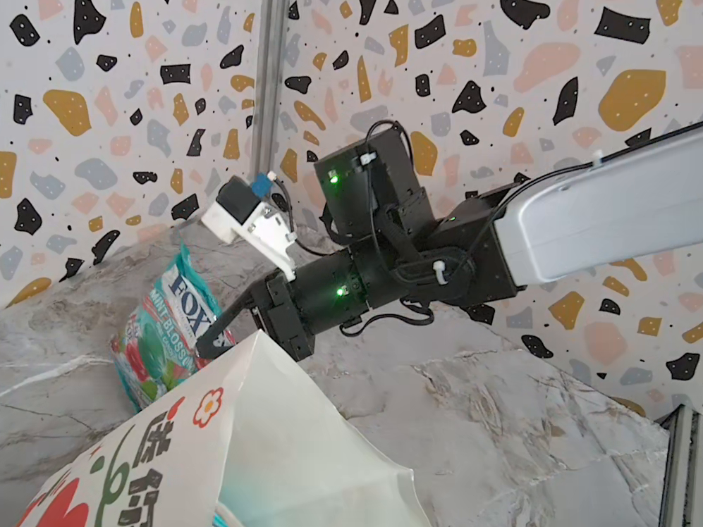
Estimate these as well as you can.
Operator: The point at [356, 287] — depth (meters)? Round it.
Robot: about 0.39 m
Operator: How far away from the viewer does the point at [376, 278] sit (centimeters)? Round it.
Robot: about 39 cm
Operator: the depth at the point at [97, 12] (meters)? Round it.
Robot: about 0.53 m
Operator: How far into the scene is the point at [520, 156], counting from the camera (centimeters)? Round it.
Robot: about 67 cm
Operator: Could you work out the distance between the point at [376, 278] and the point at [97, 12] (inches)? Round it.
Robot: about 17 in
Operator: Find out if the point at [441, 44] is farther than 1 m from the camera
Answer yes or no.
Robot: no
